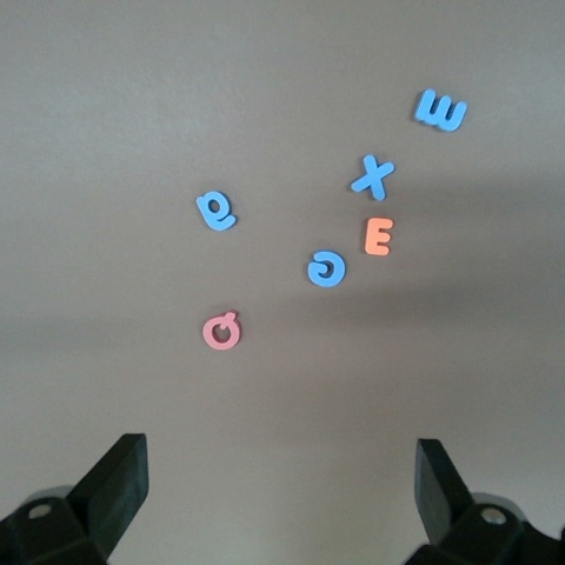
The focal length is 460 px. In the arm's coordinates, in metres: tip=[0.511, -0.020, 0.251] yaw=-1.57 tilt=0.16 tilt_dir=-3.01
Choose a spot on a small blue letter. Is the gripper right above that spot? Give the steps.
Small blue letter: pixel (219, 220)
Going straight down, the gripper lands at: (293, 287)
Offset right in the image ~ -0.061 m
Offset up in the image ~ 0.061 m
Image right, in the arm's axes = (cos(yaw), sin(yaw)) = (cos(-1.57), sin(-1.57)) = (0.001, -1.000)
Image up, in the arm's axes = (-sin(yaw), cos(yaw)) = (1.000, 0.001)
Move = offset right * image right + offset up * image up = -0.061 * (0.001, -1.000) + 0.061 * (1.000, 0.001) = (0.061, 0.061) m
Target = tip + move = (0.511, -0.020) + (0.061, 0.061) = (0.572, 0.041) m
Length of the move = sqrt(0.061**2 + 0.061**2) = 0.086 m
Lined up (within 0.02 m)? 0.086 >= 0.02, so no
